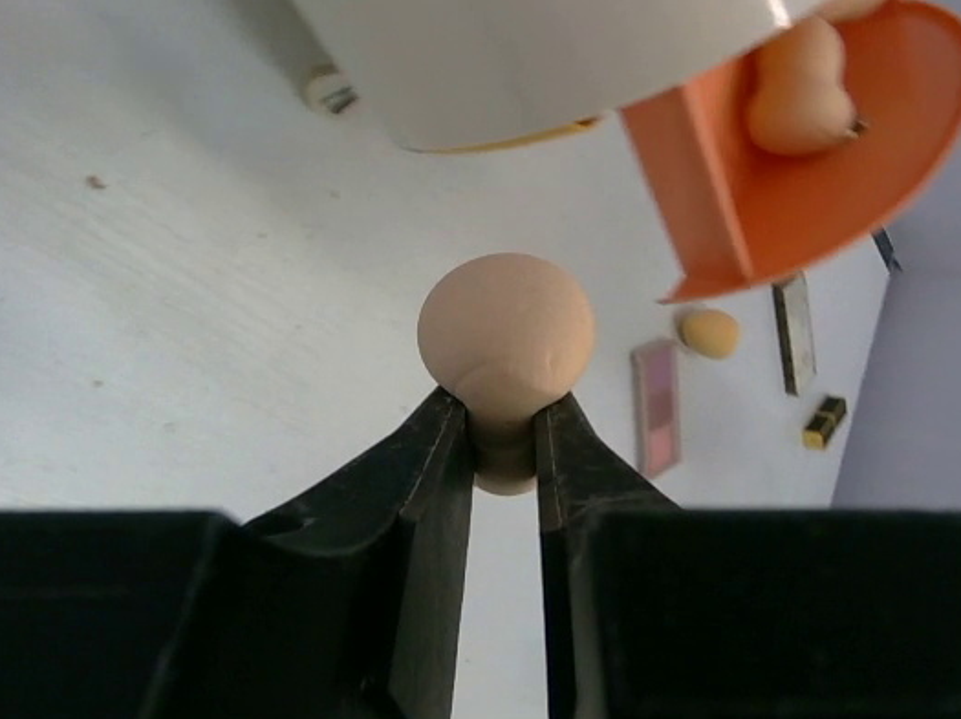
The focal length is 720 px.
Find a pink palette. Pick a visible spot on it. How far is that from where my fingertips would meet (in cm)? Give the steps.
Where the fingertips would meet: pixel (506, 391), depth ≈ 14.9 cm
Pink palette: pixel (652, 363), depth ≈ 56.0 cm
Ahead = object depth − fingertip depth = 56.0 − 14.9 = 41.1 cm
Right of the fingertips ≈ 9.9 cm
Down from the fingertips ≈ 2.4 cm
Total distance = √(ahead² + right² + down²) = √(41.1² + 9.9² + 2.4²) = 42.3 cm
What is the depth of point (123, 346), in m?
0.292
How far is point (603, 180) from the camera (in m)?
0.506
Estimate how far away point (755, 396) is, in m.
0.705
